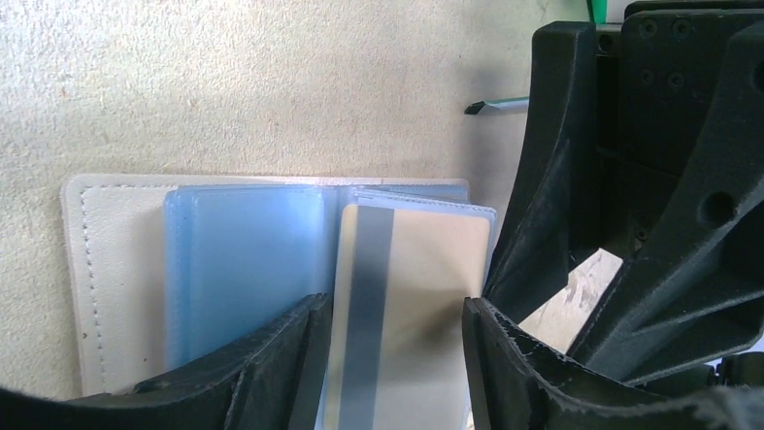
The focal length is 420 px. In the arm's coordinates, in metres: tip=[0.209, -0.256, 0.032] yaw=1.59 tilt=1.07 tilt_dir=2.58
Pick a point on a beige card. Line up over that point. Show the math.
Beige card: pixel (428, 292)
Going straight down, the gripper lands at: (395, 305)
Error right in the picture ~ 0.003 m
Error up in the picture ~ 0.005 m
Picture right, in the arm's axes = (cos(yaw), sin(yaw)) = (cos(1.59), sin(1.59)) = (-0.019, 1.000)
Picture up, in the arm's axes = (-sin(yaw), cos(yaw)) = (-1.000, -0.019)
Move = error right * picture right + error up * picture up = 0.003 * (-0.019, 1.000) + 0.005 * (-1.000, -0.019) = (-0.005, 0.003) m
Target = tip + move = (0.209, -0.256) + (-0.005, 0.003) = (0.204, -0.253) m
Distance to move = sqrt((-0.005)**2 + 0.003**2) = 0.006 m
Lined up before moving (within 0.02 m)? 0.006 < 0.02, so yes
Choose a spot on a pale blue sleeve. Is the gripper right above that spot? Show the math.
Pale blue sleeve: pixel (243, 263)
Going straight down, the gripper lands at: (395, 305)
Error right in the picture ~ -0.051 m
Error up in the picture ~ 0.017 m
Picture right, in the arm's axes = (cos(yaw), sin(yaw)) = (cos(1.59), sin(1.59)) = (-0.019, 1.000)
Picture up, in the arm's axes = (-sin(yaw), cos(yaw)) = (-1.000, -0.019)
Move = error right * picture right + error up * picture up = -0.051 * (-0.019, 1.000) + 0.017 * (-1.000, -0.019) = (-0.016, -0.051) m
Target = tip + move = (0.209, -0.256) + (-0.016, -0.051) = (0.193, -0.307) m
Distance to move = sqrt((-0.016)**2 + (-0.051)**2) = 0.053 m
Lined up (within 0.02 m)? 0.053 >= 0.02, so no
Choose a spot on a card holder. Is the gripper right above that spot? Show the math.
Card holder: pixel (116, 281)
Going straight down, the gripper lands at: (395, 305)
Error right in the picture ~ -0.078 m
Error up in the picture ~ 0.012 m
Picture right, in the arm's axes = (cos(yaw), sin(yaw)) = (cos(1.59), sin(1.59)) = (-0.019, 1.000)
Picture up, in the arm's axes = (-sin(yaw), cos(yaw)) = (-1.000, -0.019)
Move = error right * picture right + error up * picture up = -0.078 * (-0.019, 1.000) + 0.012 * (-1.000, -0.019) = (-0.011, -0.078) m
Target = tip + move = (0.209, -0.256) + (-0.011, -0.078) = (0.198, -0.334) m
Distance to move = sqrt((-0.011)**2 + (-0.078)**2) = 0.079 m
Lined up (within 0.02 m)? 0.079 >= 0.02, so no
